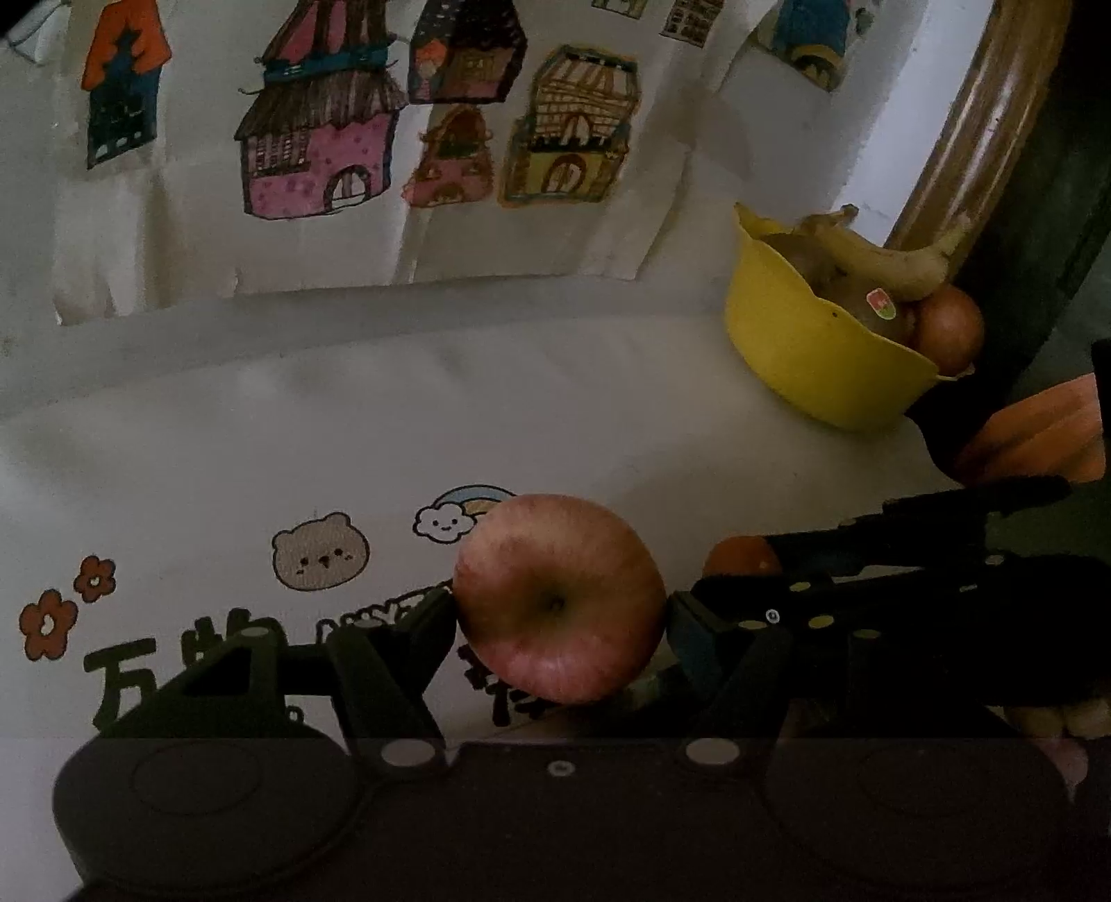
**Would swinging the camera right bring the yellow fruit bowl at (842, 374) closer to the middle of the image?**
yes

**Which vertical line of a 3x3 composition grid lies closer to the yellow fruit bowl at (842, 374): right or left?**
right

